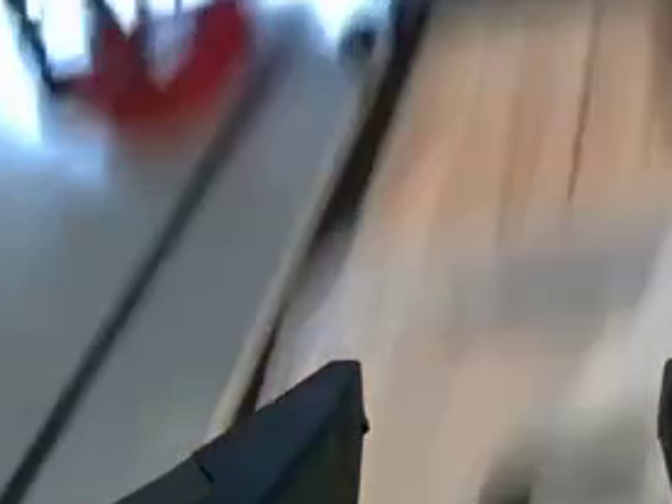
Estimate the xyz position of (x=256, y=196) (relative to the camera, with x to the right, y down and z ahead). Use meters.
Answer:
(-0.189, -0.137, 1.971)

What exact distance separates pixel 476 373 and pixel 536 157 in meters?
0.16

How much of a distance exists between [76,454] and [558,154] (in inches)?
53.89

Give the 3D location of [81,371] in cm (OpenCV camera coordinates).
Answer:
(-54.6, 26.0, 176.6)

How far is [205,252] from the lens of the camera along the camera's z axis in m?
1.89

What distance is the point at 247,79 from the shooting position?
8.136 ft

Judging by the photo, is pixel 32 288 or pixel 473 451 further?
pixel 32 288

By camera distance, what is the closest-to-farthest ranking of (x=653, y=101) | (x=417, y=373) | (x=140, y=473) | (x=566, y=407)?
(x=566, y=407)
(x=417, y=373)
(x=653, y=101)
(x=140, y=473)

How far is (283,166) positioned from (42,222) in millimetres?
788

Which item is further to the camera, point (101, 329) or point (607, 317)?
point (101, 329)

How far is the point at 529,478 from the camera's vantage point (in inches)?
12.79

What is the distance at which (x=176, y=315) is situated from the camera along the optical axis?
1.76 meters

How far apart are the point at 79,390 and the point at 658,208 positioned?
1531 millimetres

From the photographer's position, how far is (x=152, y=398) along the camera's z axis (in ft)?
5.27

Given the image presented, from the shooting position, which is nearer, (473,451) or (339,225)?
(473,451)

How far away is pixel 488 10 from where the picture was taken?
2.046 ft

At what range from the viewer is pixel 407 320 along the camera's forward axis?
42.1 centimetres

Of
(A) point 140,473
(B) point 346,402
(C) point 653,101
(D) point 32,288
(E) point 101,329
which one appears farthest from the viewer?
(D) point 32,288

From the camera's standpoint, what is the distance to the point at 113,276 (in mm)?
1986

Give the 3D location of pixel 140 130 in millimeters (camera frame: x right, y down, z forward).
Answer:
(-600, -377, 2526)

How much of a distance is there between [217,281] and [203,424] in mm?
394

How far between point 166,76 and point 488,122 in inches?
87.75

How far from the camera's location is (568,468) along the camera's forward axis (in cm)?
32.1
